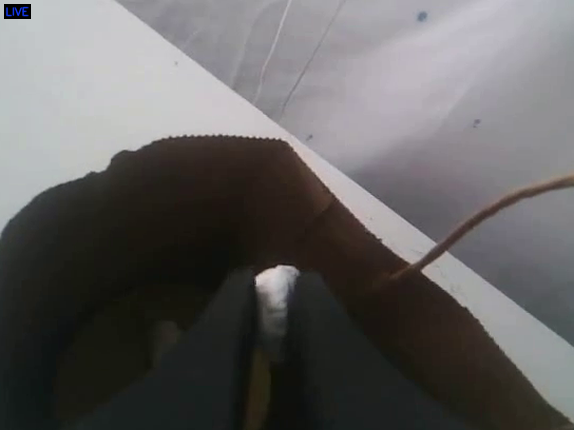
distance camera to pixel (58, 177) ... 17.3in
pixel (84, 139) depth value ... 18.4in
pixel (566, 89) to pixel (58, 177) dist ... 18.1in
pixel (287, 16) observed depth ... 23.4in
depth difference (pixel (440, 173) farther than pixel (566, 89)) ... 5.0in
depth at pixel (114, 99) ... 20.0in
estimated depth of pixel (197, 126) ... 20.6in
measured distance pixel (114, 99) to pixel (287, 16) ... 8.9in
